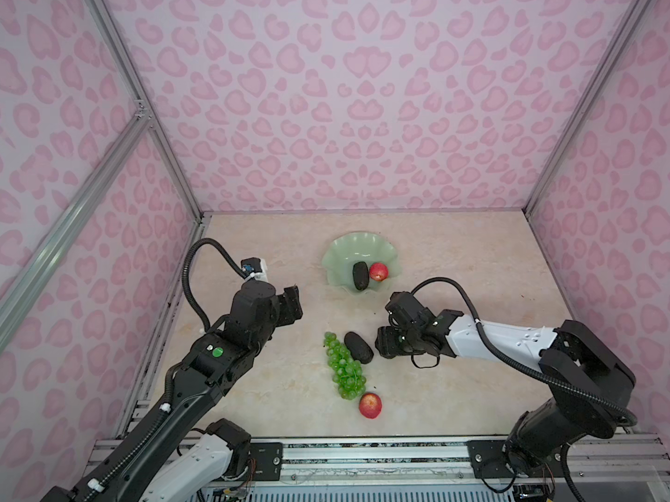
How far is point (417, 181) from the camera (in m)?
1.18
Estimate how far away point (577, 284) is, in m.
1.04
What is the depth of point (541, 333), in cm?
51.0
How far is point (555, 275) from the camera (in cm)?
110.8
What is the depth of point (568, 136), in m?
1.01
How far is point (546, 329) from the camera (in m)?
0.51
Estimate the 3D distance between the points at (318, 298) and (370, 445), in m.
0.40
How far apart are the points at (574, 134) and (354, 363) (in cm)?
89.3
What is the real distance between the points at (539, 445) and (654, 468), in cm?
36.4
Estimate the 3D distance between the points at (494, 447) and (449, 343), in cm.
32.9
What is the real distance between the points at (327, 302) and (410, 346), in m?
0.33
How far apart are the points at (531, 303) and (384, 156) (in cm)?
61.7
